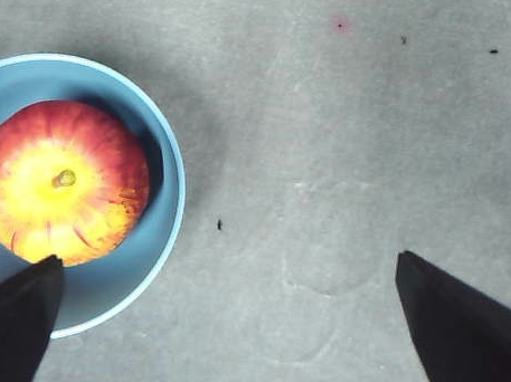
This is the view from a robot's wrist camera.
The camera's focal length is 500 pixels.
If this photo were flipped left to right, which half would the apple appear in, left or right?
right
Suppose I mirror this picture across its horizontal axis. Would the apple then appear on the right or left?
left
